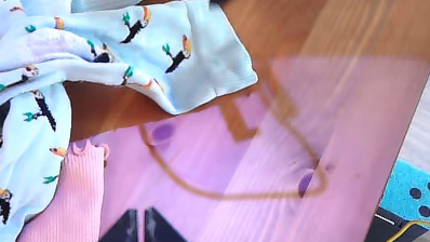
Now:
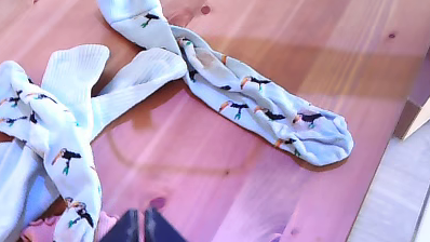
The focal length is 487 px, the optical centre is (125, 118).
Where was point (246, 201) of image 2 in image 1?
[272, 129]
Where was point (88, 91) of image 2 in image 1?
out of view
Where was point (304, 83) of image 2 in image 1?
out of view
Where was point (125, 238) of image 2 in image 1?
on the gripper
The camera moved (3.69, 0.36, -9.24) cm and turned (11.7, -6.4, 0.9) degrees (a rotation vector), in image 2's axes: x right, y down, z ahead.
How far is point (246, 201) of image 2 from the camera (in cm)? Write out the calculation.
Same point in image 1: (272, 129)
Lens distortion: small
Corrected for the turn = (272, 129) rotated by (-11.7, 6.4, -0.9) degrees = (340, 230)
Disparity in x = 340 − 246 = 94 px
Pixels from centre = 340 − 125 = 215 px
Depth = (focal length × move right − pixels from centre × move ahead) / disparity = (487 × 3.69 − 215 × (-9.24)) / 94 = (1797.03 − (-1986.6)) / 94 = 3783.63 / 94 = 40.3 cm
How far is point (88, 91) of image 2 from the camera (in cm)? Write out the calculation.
Same point in image 1: out of view, so can't triangulate
Depth ≈ 44.2 cm
